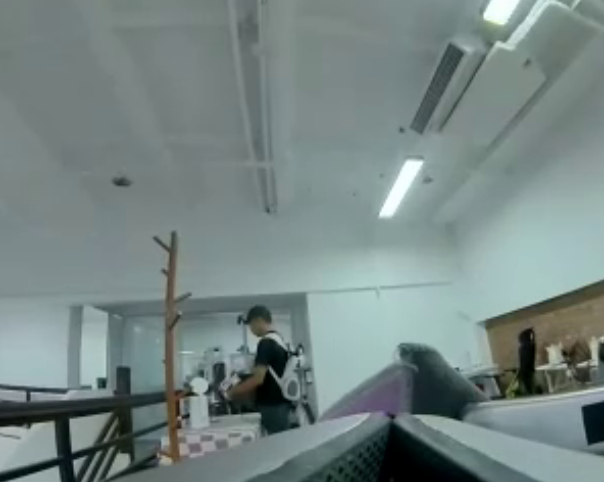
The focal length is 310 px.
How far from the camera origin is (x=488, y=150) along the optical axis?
3043mm

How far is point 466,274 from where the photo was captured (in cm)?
436.6

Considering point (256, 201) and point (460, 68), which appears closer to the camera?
point (460, 68)

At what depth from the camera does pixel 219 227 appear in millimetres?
4569

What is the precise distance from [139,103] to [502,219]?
4.403 metres

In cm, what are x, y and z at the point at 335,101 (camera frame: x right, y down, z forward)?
(28.9, -139.9, 297.2)

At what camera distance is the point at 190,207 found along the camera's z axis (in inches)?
181.90

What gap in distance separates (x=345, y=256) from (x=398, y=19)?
321.2cm

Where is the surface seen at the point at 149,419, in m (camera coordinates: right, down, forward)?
(-2.335, 2.509, 4.105)

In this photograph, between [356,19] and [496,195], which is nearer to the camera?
[356,19]

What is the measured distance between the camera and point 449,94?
78.42 inches

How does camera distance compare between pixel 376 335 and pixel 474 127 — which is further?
pixel 376 335

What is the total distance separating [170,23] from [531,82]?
9.324 ft

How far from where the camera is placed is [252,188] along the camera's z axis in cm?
448.8

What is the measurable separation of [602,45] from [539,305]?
2.889 metres

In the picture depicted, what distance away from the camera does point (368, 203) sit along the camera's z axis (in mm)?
4826

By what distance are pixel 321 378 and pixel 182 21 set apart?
4241 mm

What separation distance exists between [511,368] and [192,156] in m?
4.898

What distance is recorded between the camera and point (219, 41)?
8.048 ft

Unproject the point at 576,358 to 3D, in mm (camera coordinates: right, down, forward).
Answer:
(2282, 1010, 1837)

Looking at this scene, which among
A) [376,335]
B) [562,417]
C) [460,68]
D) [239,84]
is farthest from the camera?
[376,335]

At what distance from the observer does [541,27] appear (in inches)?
64.87

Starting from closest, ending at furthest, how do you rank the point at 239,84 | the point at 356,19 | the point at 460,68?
the point at 460,68, the point at 356,19, the point at 239,84
